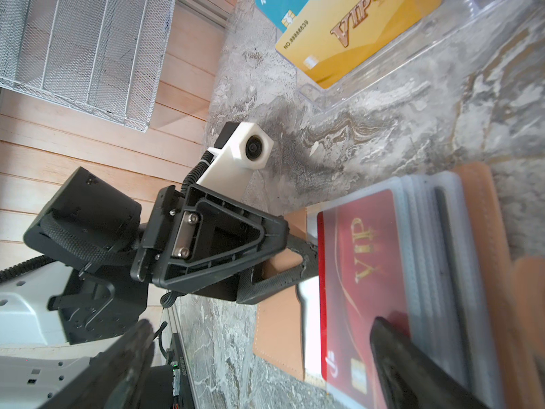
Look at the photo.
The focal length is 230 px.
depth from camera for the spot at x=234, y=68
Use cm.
46 cm

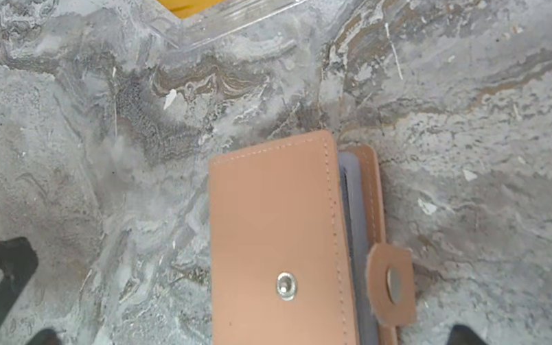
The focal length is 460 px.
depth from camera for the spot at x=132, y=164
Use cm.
28 cm

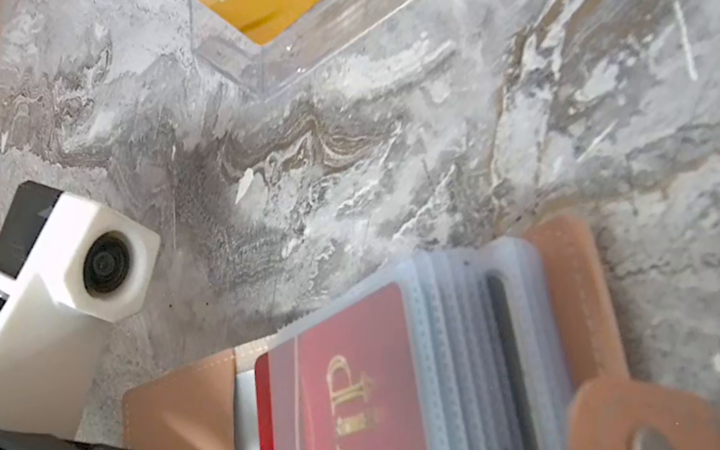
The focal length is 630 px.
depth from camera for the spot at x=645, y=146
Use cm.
14 cm

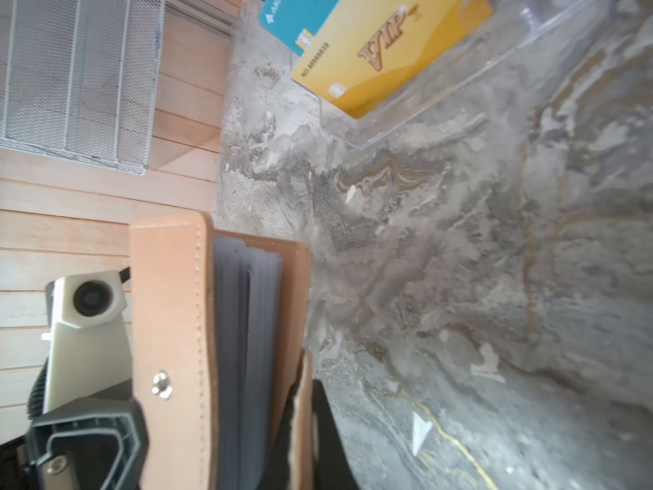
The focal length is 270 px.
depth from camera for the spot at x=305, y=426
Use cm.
7 cm

